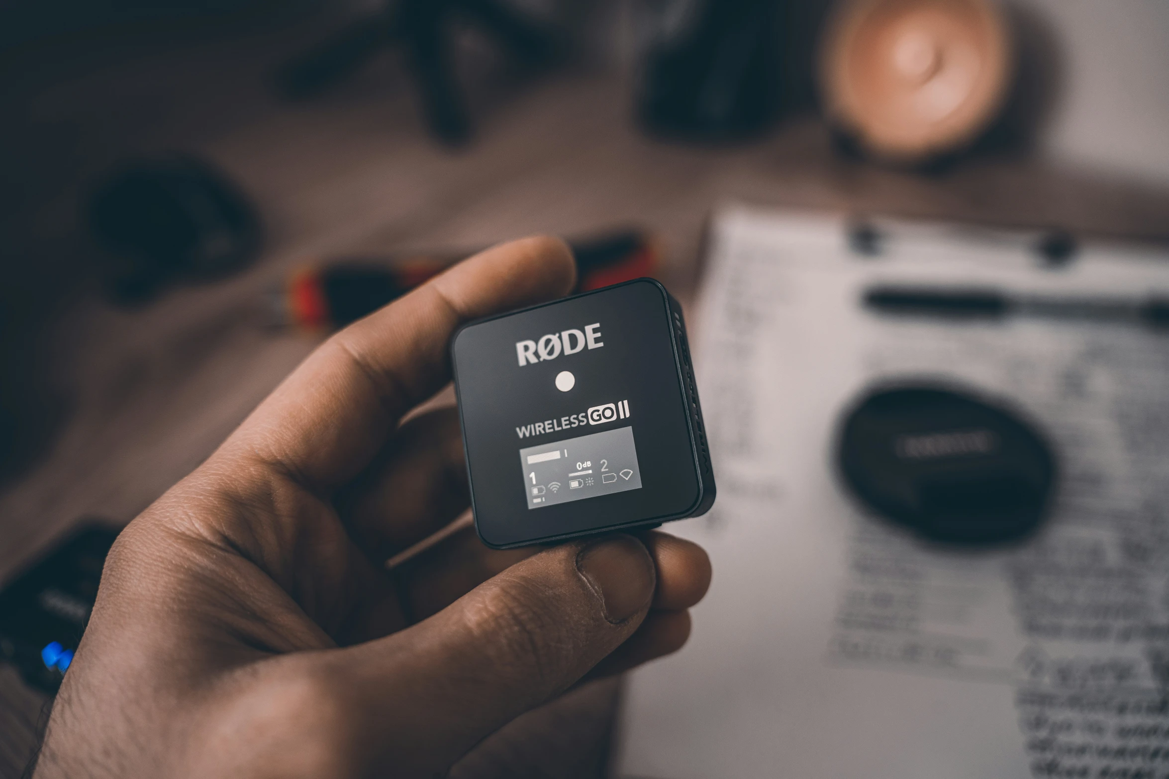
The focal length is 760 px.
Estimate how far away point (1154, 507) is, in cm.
20.0
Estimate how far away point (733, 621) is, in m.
0.18
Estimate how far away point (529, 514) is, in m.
0.15
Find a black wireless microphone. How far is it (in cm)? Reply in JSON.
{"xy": [582, 417], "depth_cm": 15.3}
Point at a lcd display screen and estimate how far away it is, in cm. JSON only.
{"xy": [580, 467], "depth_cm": 15.1}
